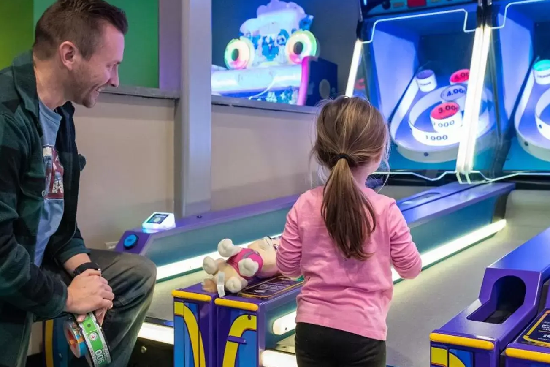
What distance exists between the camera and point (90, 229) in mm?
2744

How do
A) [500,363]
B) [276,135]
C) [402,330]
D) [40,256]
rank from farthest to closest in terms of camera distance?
[276,135] > [402,330] > [40,256] > [500,363]

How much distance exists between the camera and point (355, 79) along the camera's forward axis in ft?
13.7

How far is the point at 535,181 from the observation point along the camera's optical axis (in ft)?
11.5

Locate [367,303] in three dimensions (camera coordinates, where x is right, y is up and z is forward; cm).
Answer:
(22, -28, 153)

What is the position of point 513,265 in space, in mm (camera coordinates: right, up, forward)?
(673, -230, 1821)

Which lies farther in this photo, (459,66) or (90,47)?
(459,66)

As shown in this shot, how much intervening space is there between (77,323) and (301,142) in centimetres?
270

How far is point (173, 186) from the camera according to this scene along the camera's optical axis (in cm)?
315

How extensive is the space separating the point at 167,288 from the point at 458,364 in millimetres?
1429

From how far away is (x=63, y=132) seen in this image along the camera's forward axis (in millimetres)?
1712

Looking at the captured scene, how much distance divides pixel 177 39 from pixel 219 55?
373 centimetres

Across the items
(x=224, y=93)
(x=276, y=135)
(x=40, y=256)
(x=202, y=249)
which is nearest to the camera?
(x=40, y=256)

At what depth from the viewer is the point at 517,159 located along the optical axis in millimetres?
3713

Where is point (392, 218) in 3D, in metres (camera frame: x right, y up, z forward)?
(0.28, -0.08, 1.55)

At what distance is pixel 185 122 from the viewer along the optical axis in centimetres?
308

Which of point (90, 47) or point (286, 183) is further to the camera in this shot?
point (286, 183)

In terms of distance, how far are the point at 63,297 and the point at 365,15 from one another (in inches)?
127

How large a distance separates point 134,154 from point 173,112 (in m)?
0.31

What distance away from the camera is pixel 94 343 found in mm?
1538

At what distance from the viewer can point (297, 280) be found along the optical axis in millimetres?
2094

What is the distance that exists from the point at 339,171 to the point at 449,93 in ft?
9.11

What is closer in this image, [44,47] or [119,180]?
[44,47]
